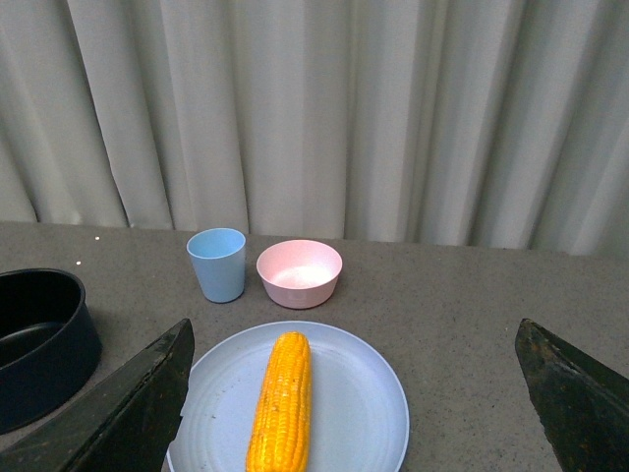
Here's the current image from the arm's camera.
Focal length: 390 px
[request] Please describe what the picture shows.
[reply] A yellow-orange corn cob rests on a pale round plate on a grey-brown surface, with a blue cup, a pink bowl and a black container nearby, a light curtain behind, and dark gripper fingers at the edges.
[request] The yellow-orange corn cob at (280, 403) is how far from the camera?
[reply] 34 cm
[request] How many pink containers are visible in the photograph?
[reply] There is one pink container.
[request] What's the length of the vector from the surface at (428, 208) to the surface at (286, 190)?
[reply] 26 cm
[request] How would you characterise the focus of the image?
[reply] Generally sharp and clear
